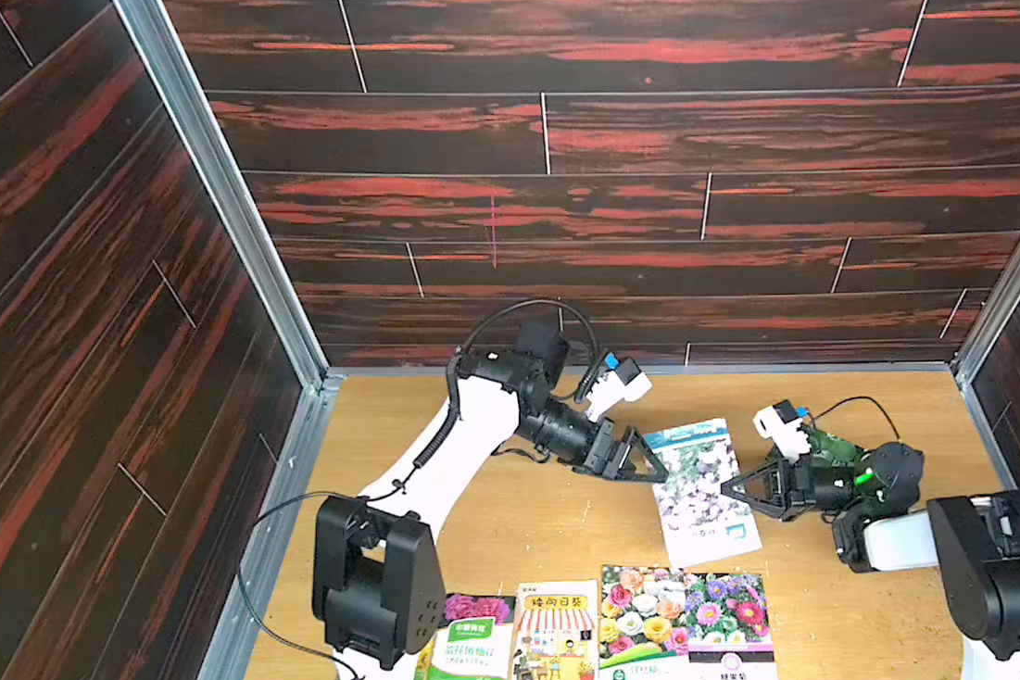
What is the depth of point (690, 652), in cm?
90.1
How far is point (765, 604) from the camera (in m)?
0.942
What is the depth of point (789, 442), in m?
0.864
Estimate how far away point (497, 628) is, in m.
0.920
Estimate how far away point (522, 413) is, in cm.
68.7
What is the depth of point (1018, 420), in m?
1.115
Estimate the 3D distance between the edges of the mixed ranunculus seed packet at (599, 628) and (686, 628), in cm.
11.8
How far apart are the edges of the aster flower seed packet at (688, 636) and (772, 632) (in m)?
0.114
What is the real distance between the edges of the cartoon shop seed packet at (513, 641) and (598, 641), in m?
0.114
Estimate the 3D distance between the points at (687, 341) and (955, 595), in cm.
71.2
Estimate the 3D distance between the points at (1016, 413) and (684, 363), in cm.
55.7
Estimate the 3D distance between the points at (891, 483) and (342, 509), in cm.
55.7
